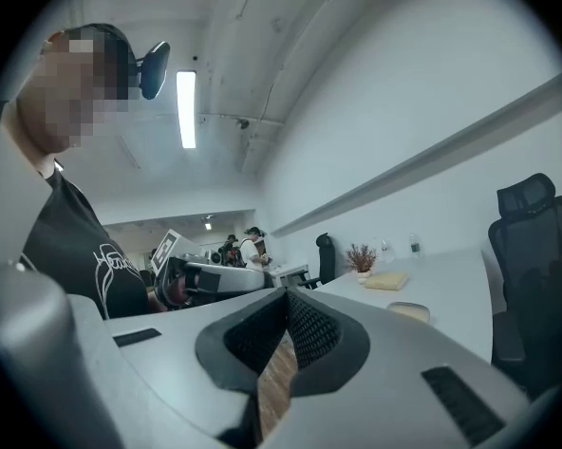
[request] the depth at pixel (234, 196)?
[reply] Pixel (234, 196) has a depth from the camera of 308.8 centimeters.
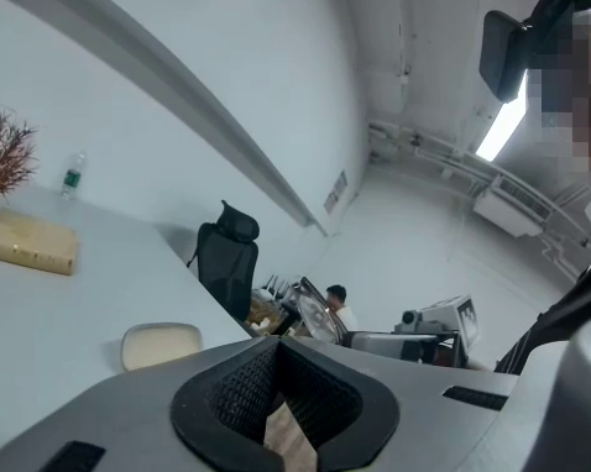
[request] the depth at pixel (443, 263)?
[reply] Pixel (443, 263) has a depth from the camera of 237.7 centimeters.
